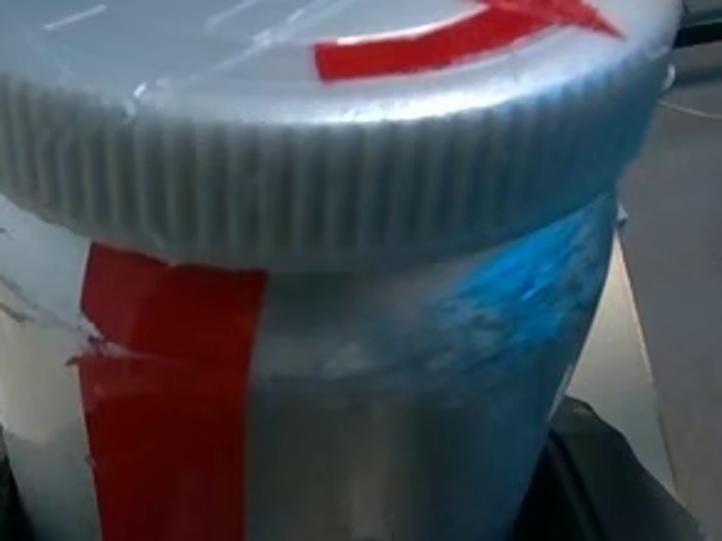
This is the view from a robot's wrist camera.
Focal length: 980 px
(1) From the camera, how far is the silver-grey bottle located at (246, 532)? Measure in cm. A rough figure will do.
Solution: 8 centimetres.
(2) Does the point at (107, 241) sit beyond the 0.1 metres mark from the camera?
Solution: Nope.
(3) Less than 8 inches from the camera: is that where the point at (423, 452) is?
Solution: Yep.
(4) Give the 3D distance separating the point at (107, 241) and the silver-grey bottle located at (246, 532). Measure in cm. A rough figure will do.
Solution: 3 centimetres.
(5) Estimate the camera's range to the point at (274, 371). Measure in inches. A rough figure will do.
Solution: 3 inches.
